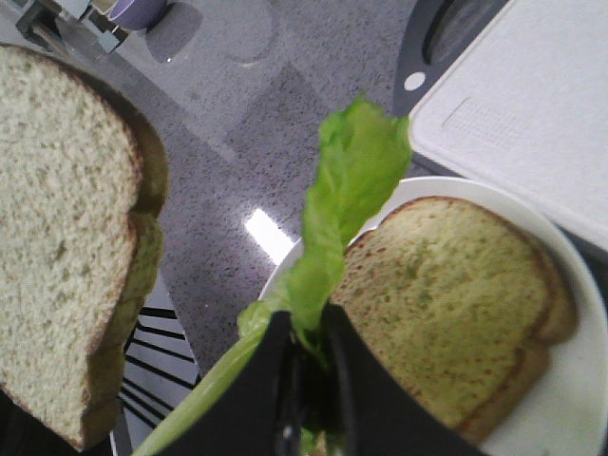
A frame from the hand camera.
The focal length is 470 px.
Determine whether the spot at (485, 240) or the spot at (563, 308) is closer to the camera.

the spot at (563, 308)

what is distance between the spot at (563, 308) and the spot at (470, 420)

56 mm

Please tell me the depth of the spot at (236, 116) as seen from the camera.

480 mm

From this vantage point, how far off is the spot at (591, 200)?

209 mm

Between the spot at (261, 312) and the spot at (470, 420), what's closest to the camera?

the spot at (261, 312)

